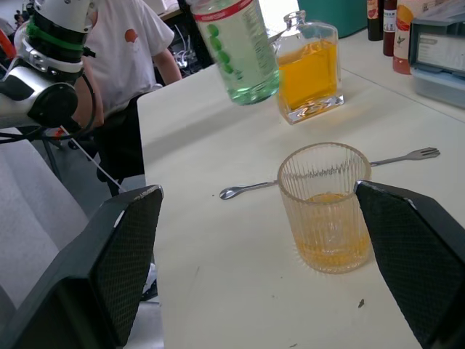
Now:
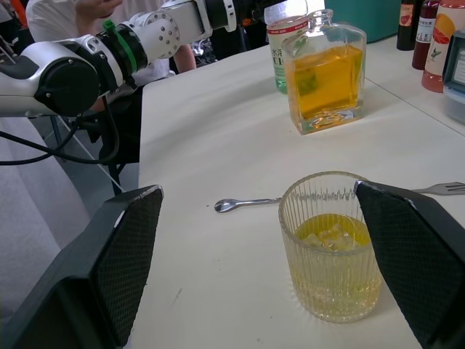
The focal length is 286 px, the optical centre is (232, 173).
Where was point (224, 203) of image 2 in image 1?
[228, 191]
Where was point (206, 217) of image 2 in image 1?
[213, 205]
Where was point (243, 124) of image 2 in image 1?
[236, 122]
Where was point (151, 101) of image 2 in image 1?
[147, 111]
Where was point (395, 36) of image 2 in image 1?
[366, 29]
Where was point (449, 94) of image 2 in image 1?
[415, 74]
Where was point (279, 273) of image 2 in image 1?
[284, 242]
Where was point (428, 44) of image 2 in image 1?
[393, 33]
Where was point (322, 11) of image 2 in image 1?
[296, 12]
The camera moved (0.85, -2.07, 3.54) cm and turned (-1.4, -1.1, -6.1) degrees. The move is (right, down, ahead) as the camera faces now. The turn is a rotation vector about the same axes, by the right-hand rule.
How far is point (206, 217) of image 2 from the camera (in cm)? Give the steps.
Match in image 1: (213, 205)
Lens distortion: small
Corrected for the turn = (213, 205) rotated by (1.4, 1.1, 6.1) degrees = (216, 196)
Parallax in y = 196 − 217 = -21 px
Pixels from centre = 196 − 173 = 23 px
Depth = (focal length × move down − pixels from centre × move ahead) ÷ parallax = (286 × (-2.07) − 23 × 3.54) ÷ (-21) = (-592.02 − 81.42) ÷ (-21) = -673.44 ÷ (-21) = 32.1 cm
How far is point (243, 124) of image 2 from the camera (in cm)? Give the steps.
Match in image 1: (236, 122)
Lens distortion: small
Corrected for the turn = (236, 122) rotated by (1.4, 1.1, 6.1) degrees = (247, 116)
Parallax in y = 116 − 124 = -8 px, too small to triangulate
Depth by eye ≈ 43.5 cm
